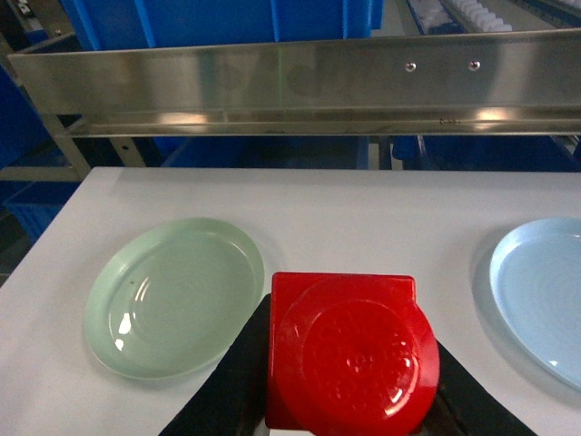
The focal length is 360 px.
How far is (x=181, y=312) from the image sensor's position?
358mm

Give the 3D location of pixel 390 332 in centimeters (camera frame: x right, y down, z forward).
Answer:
(1.7, 2.0, 6.5)

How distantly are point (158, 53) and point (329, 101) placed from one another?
0.591 ft

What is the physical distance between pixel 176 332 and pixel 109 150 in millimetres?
487

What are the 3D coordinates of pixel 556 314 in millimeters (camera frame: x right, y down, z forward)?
(230, 81, 319)

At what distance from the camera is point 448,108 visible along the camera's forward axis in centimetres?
36.1

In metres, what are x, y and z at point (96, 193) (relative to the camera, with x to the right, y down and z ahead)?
(-0.278, -0.042, 0.500)

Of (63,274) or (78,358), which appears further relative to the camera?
(63,274)

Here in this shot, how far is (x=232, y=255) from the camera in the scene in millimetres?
394

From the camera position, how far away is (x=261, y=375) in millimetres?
75

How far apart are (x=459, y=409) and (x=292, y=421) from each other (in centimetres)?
3.1

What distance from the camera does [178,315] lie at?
1.167ft

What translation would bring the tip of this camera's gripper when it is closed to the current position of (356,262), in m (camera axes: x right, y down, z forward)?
(0.053, 0.017, 0.280)

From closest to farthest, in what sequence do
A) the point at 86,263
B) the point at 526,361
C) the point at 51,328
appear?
the point at 526,361 < the point at 51,328 < the point at 86,263

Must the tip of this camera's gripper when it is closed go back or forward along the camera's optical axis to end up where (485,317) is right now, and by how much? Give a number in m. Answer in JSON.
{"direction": "forward", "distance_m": 0.226}

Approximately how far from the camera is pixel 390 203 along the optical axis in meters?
0.432

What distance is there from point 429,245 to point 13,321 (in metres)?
0.445

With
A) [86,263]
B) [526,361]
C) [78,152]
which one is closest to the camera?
[526,361]

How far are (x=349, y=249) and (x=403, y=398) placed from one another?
334 mm

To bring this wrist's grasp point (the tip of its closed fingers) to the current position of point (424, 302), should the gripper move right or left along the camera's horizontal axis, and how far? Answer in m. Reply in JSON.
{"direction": "right", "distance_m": 0.112}

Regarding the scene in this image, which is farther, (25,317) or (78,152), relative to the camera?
(78,152)

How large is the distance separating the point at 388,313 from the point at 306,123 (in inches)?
14.21

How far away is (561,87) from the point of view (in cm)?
33.0

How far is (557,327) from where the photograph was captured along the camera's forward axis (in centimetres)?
31.2

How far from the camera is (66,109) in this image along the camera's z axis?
0.429 metres

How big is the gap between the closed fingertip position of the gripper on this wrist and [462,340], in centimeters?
26.6

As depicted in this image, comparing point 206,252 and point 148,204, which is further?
point 148,204
